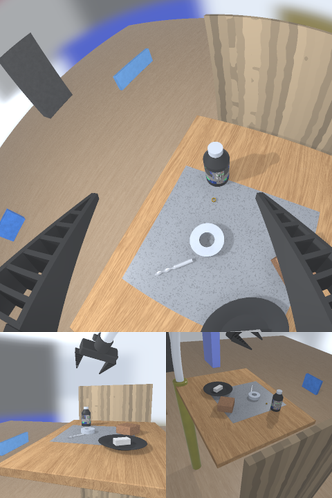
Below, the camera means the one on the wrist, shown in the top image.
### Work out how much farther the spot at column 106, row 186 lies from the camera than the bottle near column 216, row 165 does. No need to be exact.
133 cm

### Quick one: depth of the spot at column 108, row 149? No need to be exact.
195 cm

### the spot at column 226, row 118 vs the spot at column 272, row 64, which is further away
the spot at column 226, row 118

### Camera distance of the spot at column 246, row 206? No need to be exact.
40 cm

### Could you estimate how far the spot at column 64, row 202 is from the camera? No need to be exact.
175 cm

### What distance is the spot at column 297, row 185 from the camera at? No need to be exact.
38 cm

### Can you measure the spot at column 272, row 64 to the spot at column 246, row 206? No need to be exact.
42 cm

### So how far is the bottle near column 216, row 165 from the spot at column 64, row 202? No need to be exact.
183 cm

